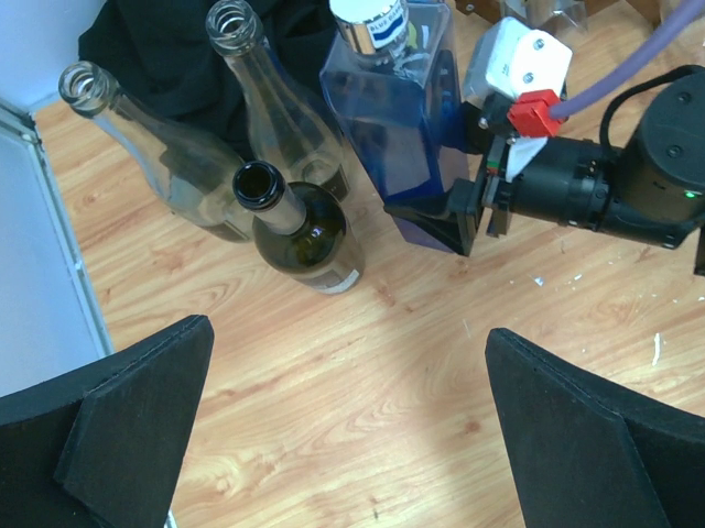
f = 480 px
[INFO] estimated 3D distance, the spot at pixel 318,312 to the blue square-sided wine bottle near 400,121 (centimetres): 32.3
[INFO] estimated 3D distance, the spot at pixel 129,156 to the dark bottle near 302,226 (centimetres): 38.0
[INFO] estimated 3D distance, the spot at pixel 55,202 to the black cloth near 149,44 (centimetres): 26.4
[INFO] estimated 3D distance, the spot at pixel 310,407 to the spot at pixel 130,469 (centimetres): 44.9
